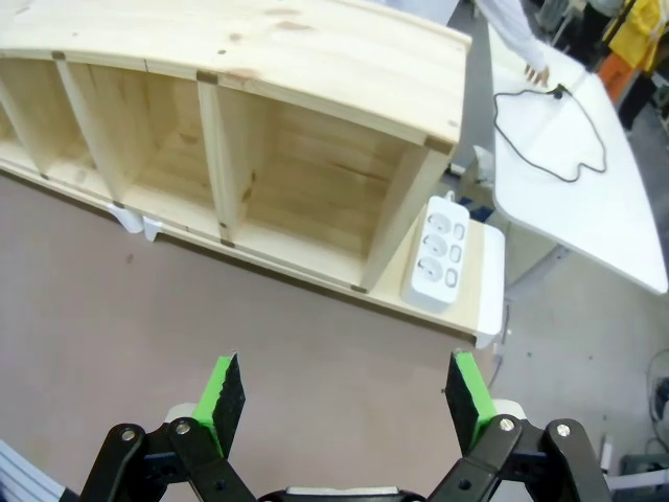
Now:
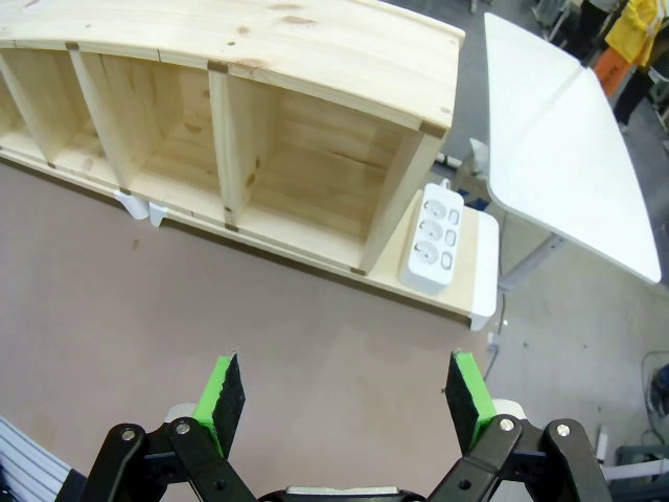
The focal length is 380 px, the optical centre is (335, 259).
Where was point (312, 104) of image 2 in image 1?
[311, 114]
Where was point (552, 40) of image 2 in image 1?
[555, 45]
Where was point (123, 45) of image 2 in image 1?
[109, 55]
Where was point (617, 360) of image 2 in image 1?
[621, 369]
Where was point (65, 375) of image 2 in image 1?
[58, 394]
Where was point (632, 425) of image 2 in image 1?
[637, 433]
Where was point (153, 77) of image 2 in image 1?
[145, 87]
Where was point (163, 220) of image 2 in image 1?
[158, 234]
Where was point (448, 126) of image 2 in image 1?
[456, 140]
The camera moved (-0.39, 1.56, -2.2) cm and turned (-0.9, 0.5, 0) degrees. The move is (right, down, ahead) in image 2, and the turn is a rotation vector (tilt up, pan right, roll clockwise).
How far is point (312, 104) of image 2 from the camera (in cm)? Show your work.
In image 1: (311, 114)
Lens distortion: too large to triangulate
Depth ≈ 52.2 cm
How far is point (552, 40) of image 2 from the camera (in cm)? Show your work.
In image 1: (555, 45)
Lens distortion: too large to triangulate
Depth ≈ 352.5 cm
